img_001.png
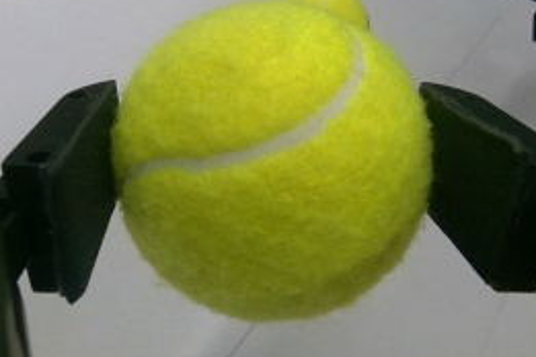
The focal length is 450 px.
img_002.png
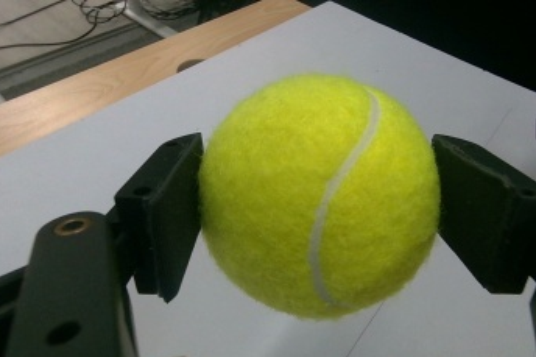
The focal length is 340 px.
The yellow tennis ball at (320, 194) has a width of 6.5 cm.
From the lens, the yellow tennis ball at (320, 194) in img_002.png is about 7.8 cm away.
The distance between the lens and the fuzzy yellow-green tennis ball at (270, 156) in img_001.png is 7.6 cm.
